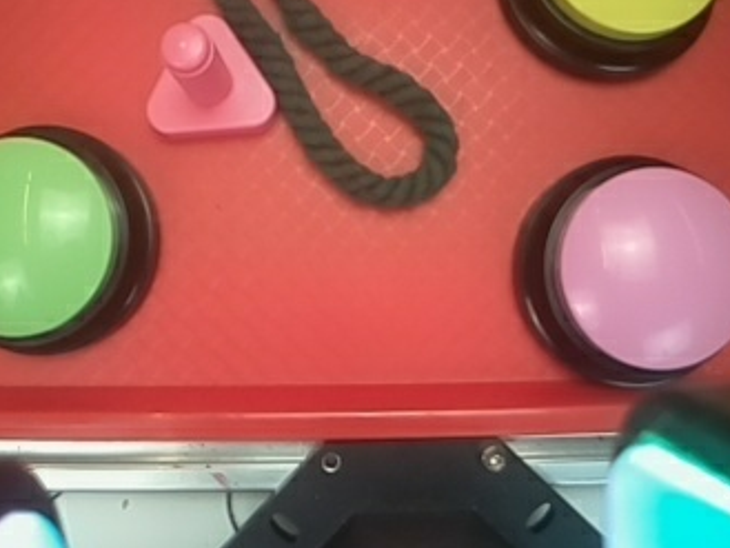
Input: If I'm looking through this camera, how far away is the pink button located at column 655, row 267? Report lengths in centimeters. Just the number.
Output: 25.9
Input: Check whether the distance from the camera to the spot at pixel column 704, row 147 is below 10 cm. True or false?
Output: false
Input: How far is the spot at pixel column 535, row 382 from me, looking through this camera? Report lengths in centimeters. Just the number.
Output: 29.1
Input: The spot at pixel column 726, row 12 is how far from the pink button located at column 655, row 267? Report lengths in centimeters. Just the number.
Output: 12.0
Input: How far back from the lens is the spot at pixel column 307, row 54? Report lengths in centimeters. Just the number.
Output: 28.6
